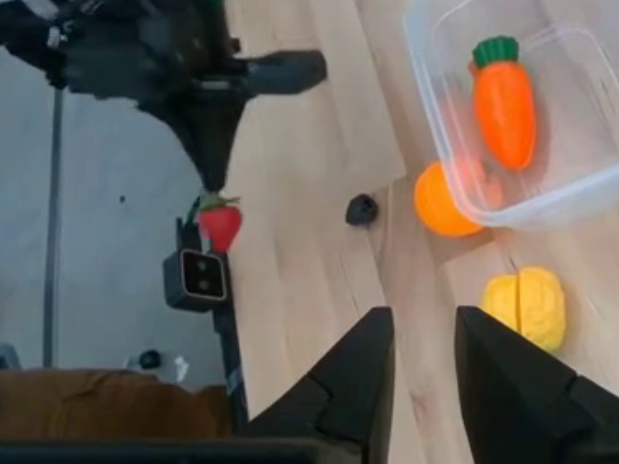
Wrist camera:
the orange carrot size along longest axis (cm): 8.9
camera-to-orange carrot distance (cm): 34.2
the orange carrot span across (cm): 3.8
